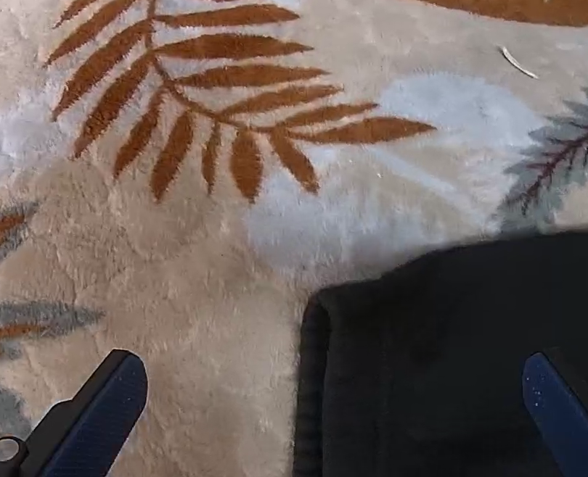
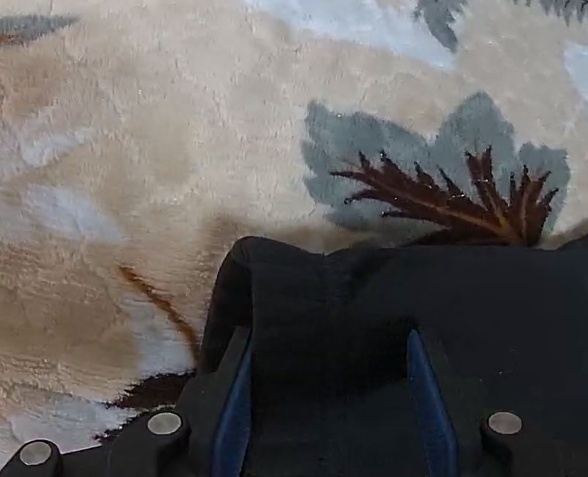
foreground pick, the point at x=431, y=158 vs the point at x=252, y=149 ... the point at x=252, y=149
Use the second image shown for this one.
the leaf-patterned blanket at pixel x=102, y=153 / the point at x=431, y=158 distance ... 5 inches
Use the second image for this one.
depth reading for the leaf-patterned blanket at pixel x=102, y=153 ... 5 inches
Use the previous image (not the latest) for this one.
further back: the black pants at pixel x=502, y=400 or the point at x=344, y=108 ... the point at x=344, y=108
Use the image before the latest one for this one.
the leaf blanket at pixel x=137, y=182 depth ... 6 inches
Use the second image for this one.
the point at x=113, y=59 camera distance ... 6 inches
